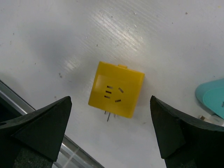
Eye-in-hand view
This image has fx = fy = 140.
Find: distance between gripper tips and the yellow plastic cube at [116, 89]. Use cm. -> Something like 2.3 cm.
